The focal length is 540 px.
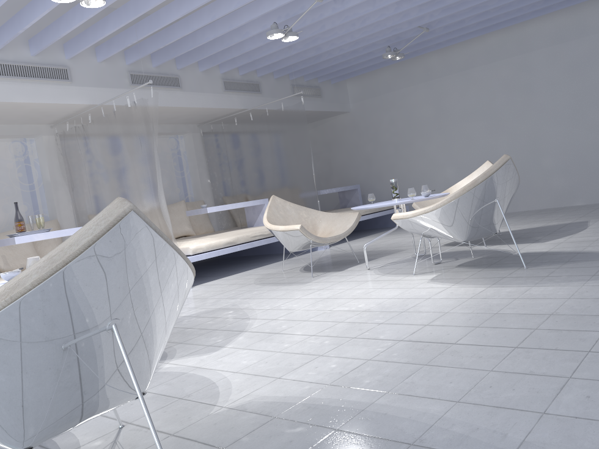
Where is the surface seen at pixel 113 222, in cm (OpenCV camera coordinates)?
(-40, -1, 116)

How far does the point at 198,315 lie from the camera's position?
3740 mm

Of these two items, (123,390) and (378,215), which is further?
(378,215)

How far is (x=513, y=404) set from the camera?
158cm

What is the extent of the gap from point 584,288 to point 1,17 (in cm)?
530

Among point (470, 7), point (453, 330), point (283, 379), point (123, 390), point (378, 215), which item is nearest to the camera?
point (123, 390)

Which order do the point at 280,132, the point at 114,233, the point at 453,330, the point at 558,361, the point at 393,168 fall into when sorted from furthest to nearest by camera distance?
the point at 393,168
the point at 280,132
the point at 453,330
the point at 558,361
the point at 114,233

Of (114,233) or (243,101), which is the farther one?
(243,101)

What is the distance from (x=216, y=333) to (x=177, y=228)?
4.43 meters

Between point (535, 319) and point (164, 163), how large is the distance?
624 cm

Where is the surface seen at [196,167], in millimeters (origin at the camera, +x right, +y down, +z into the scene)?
(-1512, -834, 7948)

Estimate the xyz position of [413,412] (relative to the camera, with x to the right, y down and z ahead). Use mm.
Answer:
(343, 567, 1632)

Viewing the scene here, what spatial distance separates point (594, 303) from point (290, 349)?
1409mm

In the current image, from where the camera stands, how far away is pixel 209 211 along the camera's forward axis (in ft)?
21.1

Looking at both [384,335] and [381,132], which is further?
[381,132]

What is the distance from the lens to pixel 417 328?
2.55 metres

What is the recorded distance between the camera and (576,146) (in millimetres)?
7157

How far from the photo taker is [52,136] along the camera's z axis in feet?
20.7

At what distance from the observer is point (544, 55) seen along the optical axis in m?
7.26

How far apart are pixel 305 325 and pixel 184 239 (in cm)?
424

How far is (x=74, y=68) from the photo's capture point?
5.55m

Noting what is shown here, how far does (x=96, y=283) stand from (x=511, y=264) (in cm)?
321

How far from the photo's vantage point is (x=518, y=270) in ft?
11.6
